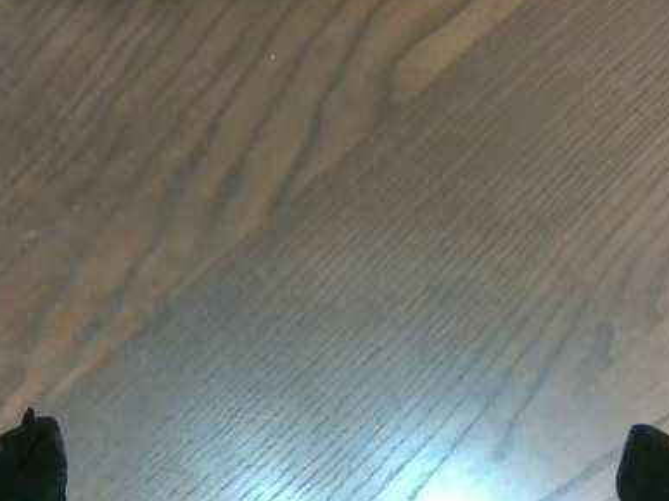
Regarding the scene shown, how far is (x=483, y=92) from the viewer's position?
0.277 metres

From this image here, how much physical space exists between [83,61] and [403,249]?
17.5cm

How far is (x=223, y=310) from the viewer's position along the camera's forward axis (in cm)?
27.6

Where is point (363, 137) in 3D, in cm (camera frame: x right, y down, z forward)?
(1.4, -5.5, 27.4)

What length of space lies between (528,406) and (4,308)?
267 mm

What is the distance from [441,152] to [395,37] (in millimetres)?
60

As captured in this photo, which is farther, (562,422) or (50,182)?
(562,422)

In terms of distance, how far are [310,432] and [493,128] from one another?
0.587 feet

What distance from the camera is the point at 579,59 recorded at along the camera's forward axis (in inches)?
11.01

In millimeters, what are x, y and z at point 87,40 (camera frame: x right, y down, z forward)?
(-114, -97, 261)

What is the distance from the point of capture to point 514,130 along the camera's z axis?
11.02 inches

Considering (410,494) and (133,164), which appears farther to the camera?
(410,494)

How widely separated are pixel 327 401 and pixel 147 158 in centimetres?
14.8

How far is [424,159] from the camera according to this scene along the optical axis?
0.278 meters

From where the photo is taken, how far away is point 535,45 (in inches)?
10.92

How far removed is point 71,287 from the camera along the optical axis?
0.269 meters

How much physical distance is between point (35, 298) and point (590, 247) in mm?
278

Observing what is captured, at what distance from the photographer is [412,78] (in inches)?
10.78

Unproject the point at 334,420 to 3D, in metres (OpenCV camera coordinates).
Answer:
(0.000, 0.087, 0.285)

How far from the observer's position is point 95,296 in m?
0.271

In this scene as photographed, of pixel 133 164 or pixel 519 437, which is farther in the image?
pixel 519 437
